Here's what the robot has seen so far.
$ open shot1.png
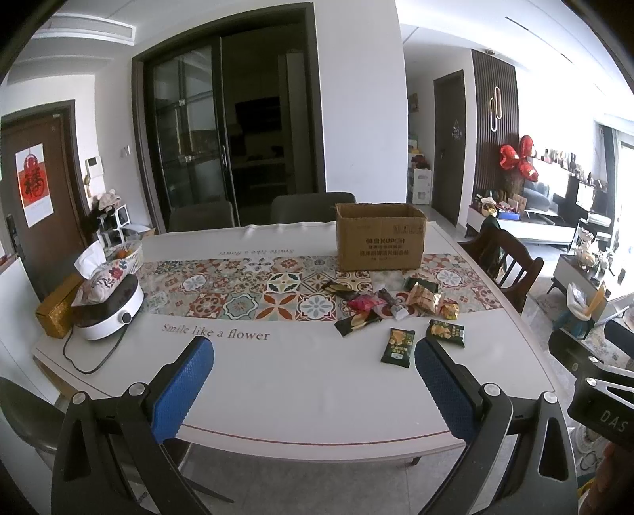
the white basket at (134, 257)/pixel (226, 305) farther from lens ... the white basket at (134, 257)
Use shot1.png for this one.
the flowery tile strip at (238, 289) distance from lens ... 0.613 m
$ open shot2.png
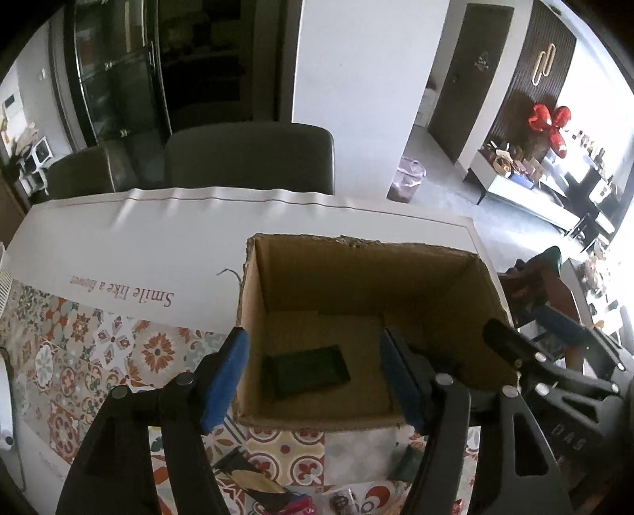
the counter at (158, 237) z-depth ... 0.369 m
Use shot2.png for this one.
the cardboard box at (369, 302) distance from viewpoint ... 0.293 m
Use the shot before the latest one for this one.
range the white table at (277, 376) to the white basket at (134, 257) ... 0.722 m
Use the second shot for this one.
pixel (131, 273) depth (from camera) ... 0.324 m
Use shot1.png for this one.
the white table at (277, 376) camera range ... 0.382 m
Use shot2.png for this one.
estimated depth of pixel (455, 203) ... 1.767 m
